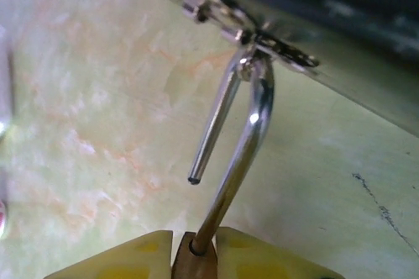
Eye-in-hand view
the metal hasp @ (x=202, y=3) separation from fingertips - 6.5 cm
